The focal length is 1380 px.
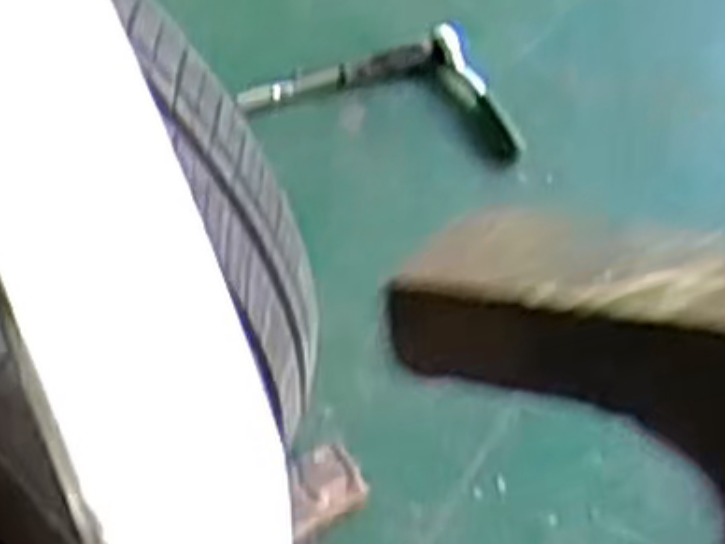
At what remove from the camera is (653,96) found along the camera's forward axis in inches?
51.18

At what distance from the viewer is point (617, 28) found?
132.2 centimetres

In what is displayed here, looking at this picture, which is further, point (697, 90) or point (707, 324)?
point (697, 90)

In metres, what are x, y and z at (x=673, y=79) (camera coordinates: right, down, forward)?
(0.288, -0.179, 1.304)

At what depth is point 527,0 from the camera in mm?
1315

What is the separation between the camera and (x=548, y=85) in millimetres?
1298

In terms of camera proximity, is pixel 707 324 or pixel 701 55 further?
pixel 701 55

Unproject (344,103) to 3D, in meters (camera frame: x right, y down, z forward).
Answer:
(-0.016, -0.150, 1.230)

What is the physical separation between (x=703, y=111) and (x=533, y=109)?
0.154m

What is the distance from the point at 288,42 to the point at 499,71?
0.201 m

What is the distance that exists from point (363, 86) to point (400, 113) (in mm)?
41

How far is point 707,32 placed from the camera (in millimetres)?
1317

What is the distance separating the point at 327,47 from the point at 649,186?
0.321m

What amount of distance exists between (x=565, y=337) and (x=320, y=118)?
1.087 metres

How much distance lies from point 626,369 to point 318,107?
1092mm

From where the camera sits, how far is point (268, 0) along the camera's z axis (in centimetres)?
132.7

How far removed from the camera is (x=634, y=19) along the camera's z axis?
1321 millimetres

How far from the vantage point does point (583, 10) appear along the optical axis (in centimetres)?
132.1

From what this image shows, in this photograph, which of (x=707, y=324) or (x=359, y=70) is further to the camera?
(x=359, y=70)

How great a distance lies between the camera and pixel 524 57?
51.37 inches

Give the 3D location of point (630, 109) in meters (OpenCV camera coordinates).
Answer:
(0.246, -0.150, 1.292)
